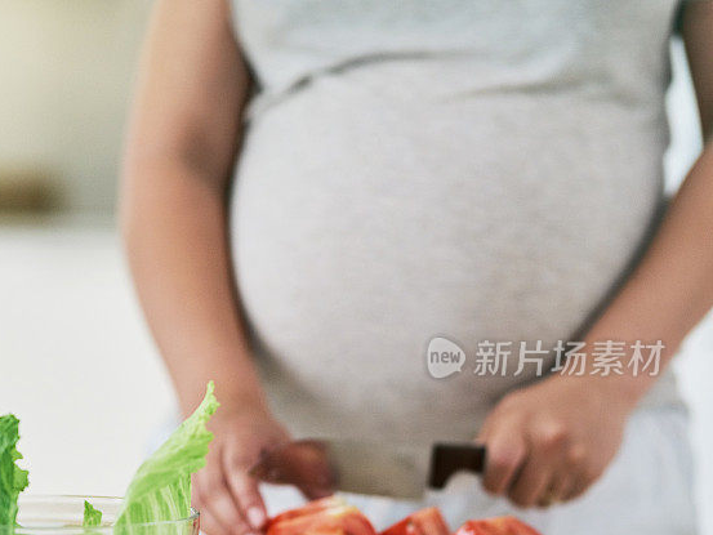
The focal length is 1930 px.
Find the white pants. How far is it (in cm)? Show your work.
Pixel: (596, 518)
Endpoints: (271, 511), (693, 491)
Apparent size = √((693 - 271)² + (511 - 491)²) = 422 px
Real size ≈ 31.0 cm
Depth = focal length × real size / apparent size = 1930 × 31.0 / 422 = 141.8 cm
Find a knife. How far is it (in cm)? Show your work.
Pixel: (373, 464)
Endpoints: (259, 464), (484, 464)
Apparent size = 484 - 259 = 225 px
Real size ≈ 15.4 cm
Depth = focal length × real size / apparent size = 1930 × 15.4 / 225 = 132.1 cm
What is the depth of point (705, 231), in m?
1.326
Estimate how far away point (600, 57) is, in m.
1.358
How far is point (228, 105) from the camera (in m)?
1.472
